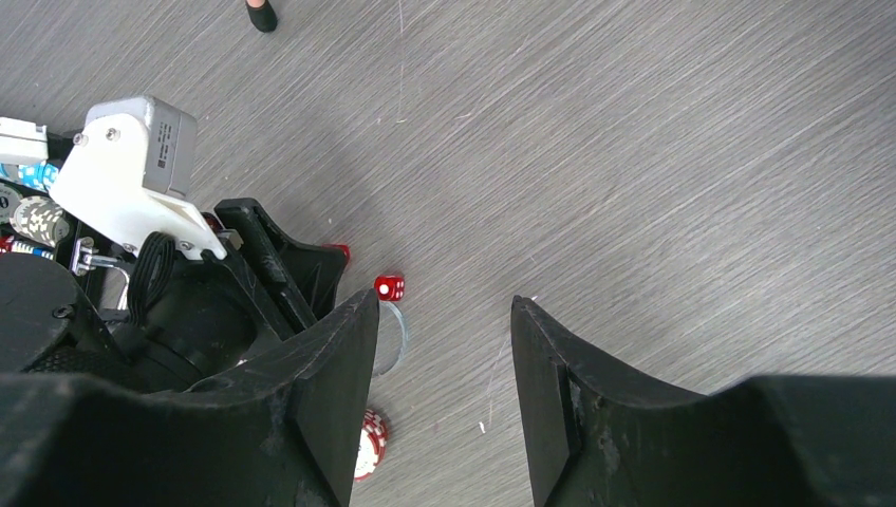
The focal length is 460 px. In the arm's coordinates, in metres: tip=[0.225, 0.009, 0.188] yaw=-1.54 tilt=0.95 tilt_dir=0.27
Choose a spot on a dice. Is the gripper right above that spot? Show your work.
Dice: at (390, 282)
Spot straight below the gripper: (526, 287)
Offset right in the image ~ -0.096 m
Offset up in the image ~ 0.003 m
Image right, in the arm's axes = (cos(yaw), sin(yaw)) = (cos(-1.54), sin(-1.54)) = (0.031, -1.000)
Image up, in the arm's axes = (-sin(yaw), cos(yaw)) = (1.000, 0.031)
Move = offset right * image right + offset up * image up = -0.096 * (0.031, -1.000) + 0.003 * (1.000, 0.031) = (0.000, 0.096) m
Target = tip + move = (0.225, 0.009) + (0.000, 0.096) = (0.225, 0.105) m
Distance to move = sqrt(0.000**2 + 0.096**2) = 0.096 m
Lined up (within 0.02 m)? 0.096 >= 0.02, so no
